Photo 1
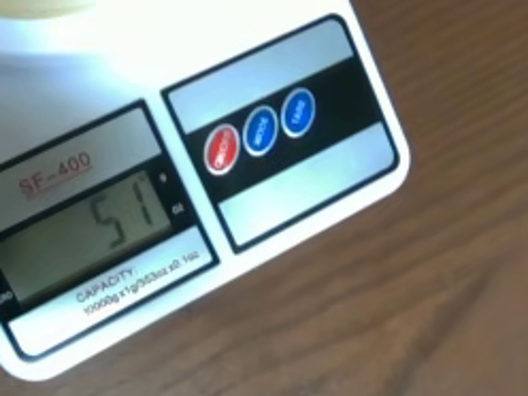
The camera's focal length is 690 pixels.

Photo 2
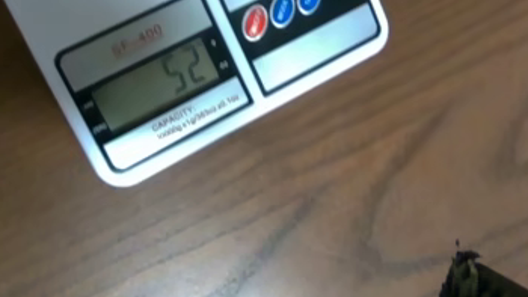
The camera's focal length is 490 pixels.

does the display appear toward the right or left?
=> left
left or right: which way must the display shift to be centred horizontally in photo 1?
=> right
